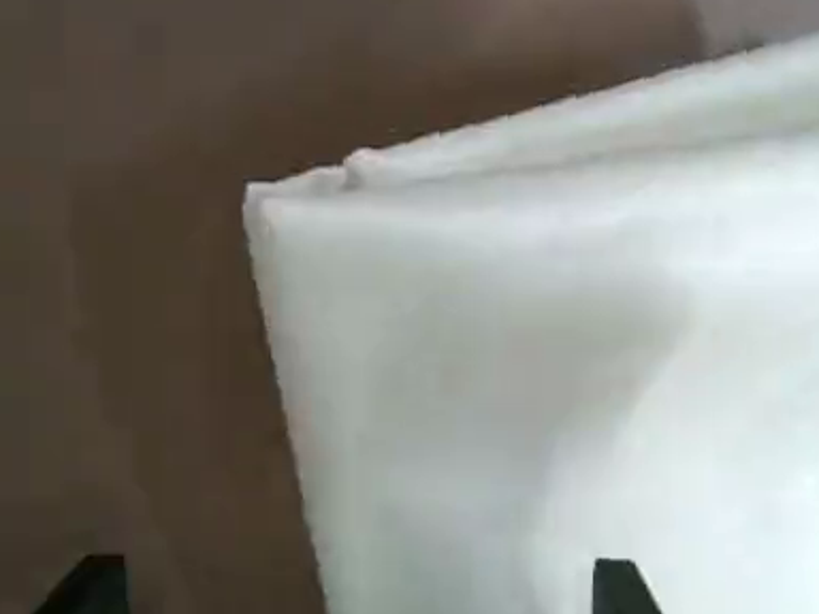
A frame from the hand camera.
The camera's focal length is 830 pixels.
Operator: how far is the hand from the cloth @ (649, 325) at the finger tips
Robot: Distance is 7.2 centimetres.
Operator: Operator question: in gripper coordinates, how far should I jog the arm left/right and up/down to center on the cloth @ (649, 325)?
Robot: Shift 5.5 centimetres to the right and 4.6 centimetres up.
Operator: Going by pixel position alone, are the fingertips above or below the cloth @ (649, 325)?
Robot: In the frame, the fingertips are below the cloth @ (649, 325).
